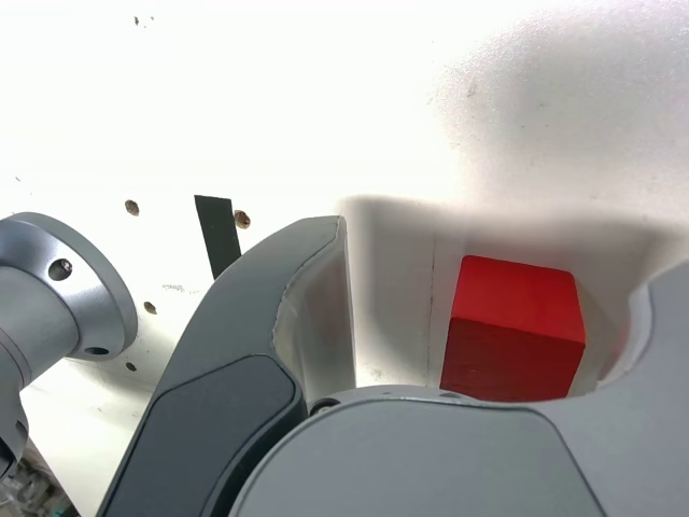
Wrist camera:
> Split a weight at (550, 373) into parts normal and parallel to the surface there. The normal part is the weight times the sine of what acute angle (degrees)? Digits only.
85
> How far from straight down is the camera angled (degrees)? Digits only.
36
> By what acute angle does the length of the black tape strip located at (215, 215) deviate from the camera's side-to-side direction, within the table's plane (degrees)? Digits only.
86
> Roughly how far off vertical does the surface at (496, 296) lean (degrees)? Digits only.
2
